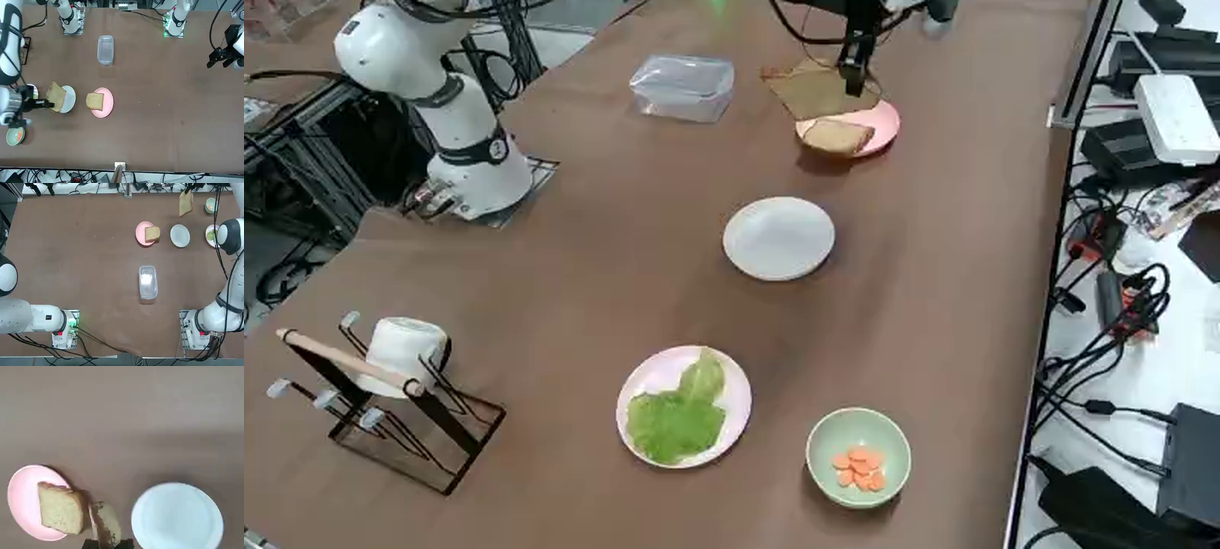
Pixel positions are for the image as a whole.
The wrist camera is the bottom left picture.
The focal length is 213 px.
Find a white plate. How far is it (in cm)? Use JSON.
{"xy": [177, 523], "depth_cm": 45.3}
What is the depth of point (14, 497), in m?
0.55
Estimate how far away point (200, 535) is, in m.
0.44
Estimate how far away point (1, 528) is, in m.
0.63
